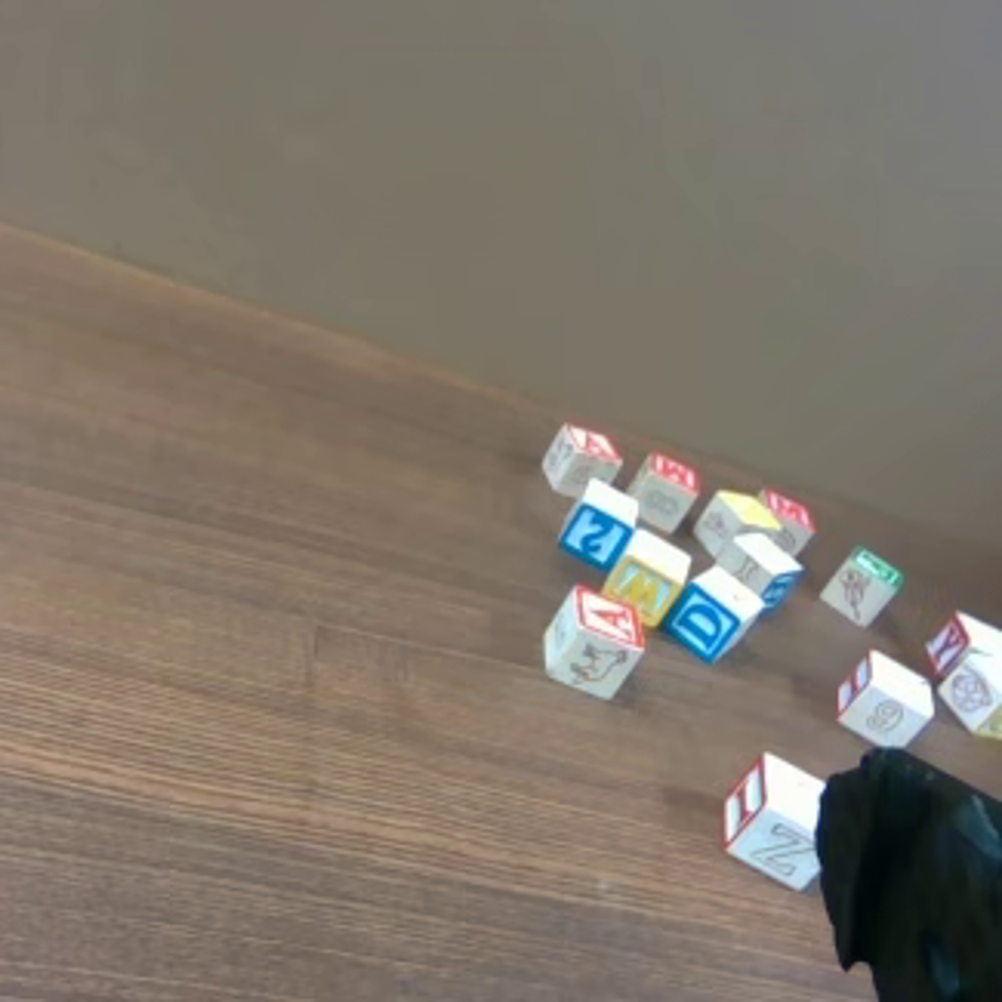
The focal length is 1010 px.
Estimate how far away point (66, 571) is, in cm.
36.1
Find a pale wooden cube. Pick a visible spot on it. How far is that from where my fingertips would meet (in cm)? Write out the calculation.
Where the fingertips would meet: pixel (362, 804), depth ≈ 9.5 cm
Pale wooden cube: pixel (596, 645), depth ≈ 41.3 cm
Forward = object depth - fingertip depth = 41.3 - 9.5 = 31.8 cm
Right of the fingertips ≈ 9.3 cm
Down from the fingertips ≈ 4.7 cm
Total distance = √(forward² + right² + down²) = √(31.8² + 9.3² + 4.7²) = 33.5 cm
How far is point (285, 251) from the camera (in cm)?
60.9
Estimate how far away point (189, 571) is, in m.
0.39
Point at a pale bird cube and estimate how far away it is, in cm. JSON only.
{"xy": [864, 587], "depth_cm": 56.6}
